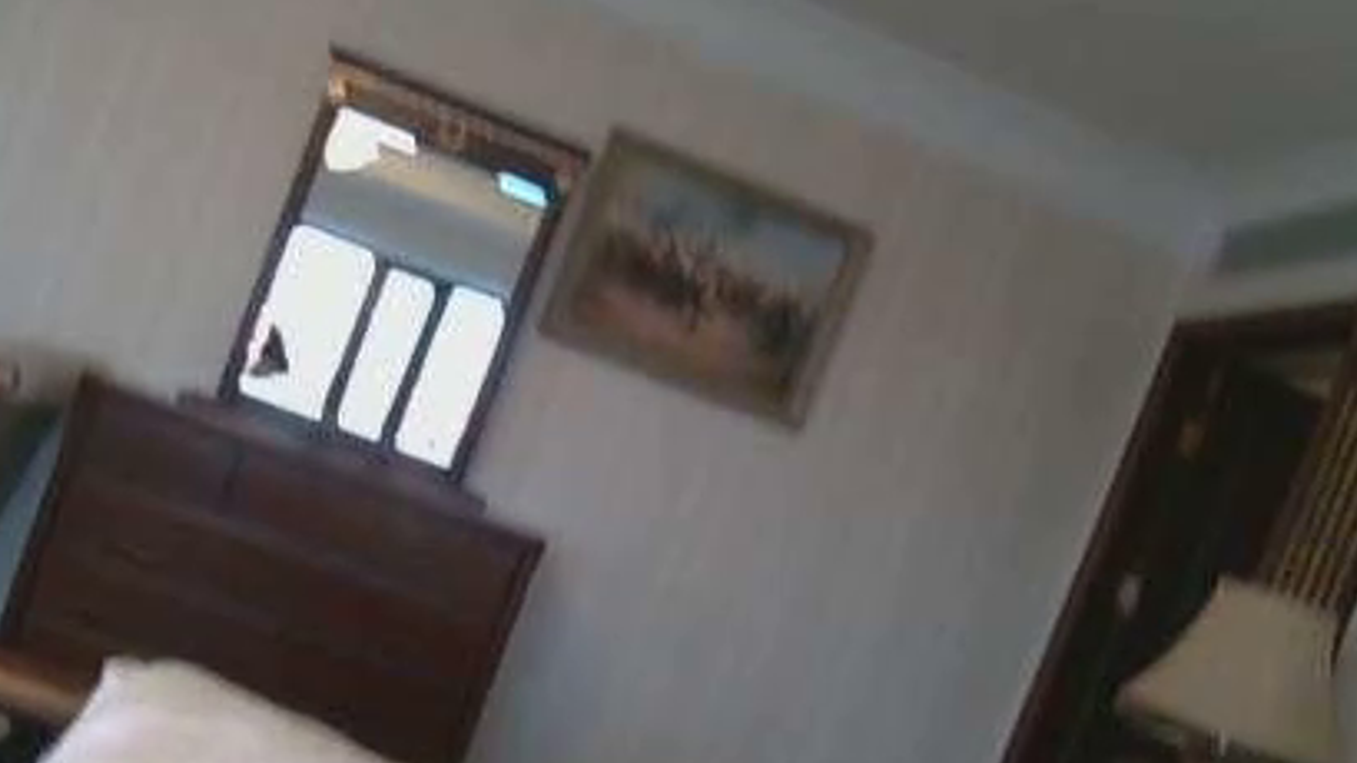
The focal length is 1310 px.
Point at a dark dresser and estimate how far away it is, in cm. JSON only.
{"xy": [353, 592], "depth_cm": 318.0}
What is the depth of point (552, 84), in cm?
359.2
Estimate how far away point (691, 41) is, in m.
3.629
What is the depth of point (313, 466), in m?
3.138
